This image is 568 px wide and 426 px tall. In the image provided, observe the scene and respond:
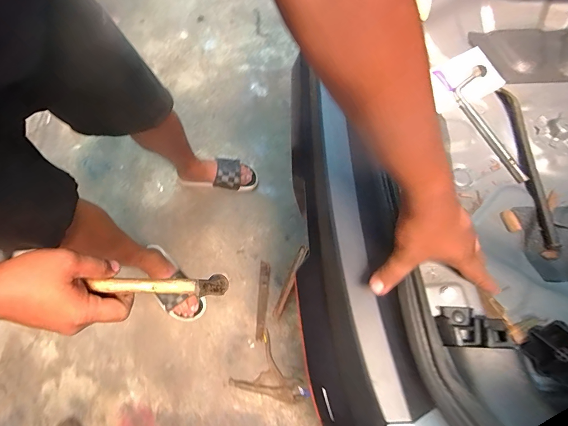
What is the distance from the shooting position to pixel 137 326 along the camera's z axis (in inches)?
38.96

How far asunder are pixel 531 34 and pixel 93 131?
1.017 metres

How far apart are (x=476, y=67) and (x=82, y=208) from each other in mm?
932

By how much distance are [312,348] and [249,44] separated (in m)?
1.278

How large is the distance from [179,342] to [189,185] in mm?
529

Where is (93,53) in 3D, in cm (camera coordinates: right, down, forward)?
(-36.8, -30.6, 61.2)

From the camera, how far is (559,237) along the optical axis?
2.122ft

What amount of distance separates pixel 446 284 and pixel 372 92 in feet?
0.859

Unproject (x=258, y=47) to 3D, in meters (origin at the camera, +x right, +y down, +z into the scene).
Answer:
(-0.113, -0.695, 1.387)

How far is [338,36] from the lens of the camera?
0.860 ft

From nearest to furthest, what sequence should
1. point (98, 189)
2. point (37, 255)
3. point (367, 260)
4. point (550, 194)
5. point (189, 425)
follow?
point (37, 255) < point (367, 260) < point (550, 194) < point (189, 425) < point (98, 189)

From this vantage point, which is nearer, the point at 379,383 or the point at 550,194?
the point at 379,383

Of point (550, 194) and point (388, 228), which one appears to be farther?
point (550, 194)

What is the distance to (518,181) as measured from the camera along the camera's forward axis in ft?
2.253

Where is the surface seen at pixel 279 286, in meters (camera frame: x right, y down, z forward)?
(-0.018, 0.228, 1.034)

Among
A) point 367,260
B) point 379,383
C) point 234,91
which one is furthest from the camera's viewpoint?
point 234,91

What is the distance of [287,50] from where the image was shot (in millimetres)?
1343

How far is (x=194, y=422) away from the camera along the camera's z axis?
0.899 m

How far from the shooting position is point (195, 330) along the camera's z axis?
3.259 feet

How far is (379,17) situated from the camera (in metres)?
0.254

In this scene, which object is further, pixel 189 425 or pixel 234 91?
pixel 234 91

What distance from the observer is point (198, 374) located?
949 mm

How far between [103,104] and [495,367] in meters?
0.765
